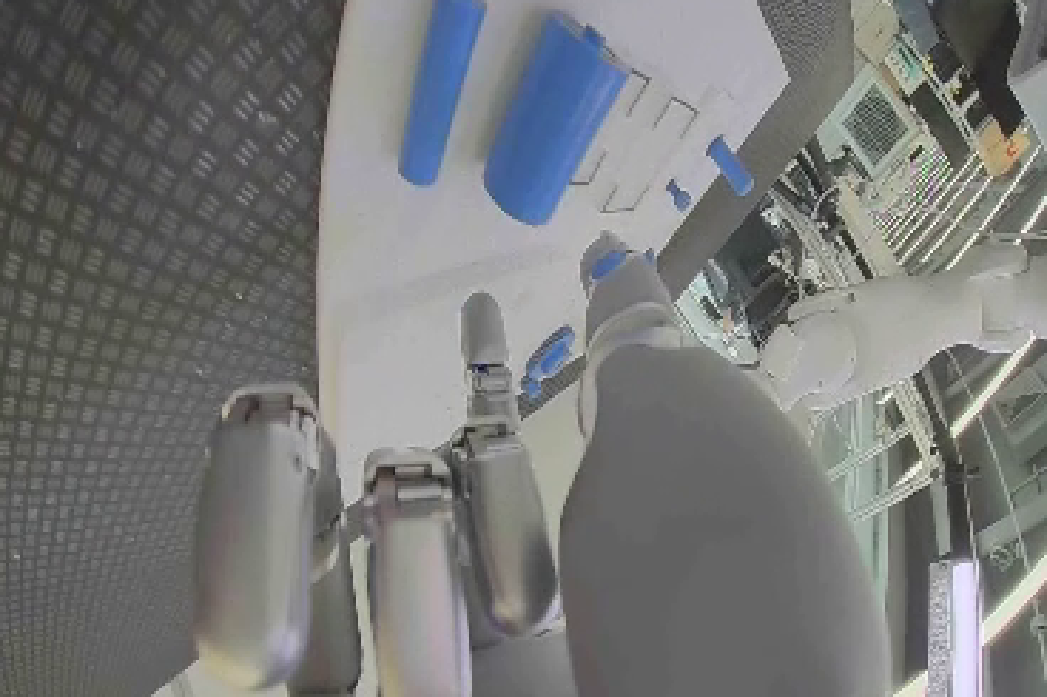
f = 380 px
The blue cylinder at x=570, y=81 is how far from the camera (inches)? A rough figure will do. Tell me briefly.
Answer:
4 inches or so.
